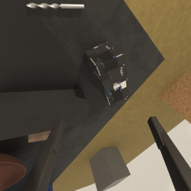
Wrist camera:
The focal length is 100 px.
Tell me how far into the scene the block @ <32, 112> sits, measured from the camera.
14.7 centimetres.

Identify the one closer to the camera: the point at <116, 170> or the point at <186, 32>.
The point at <186, 32>.

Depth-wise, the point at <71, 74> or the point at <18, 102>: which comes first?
The point at <18, 102>.

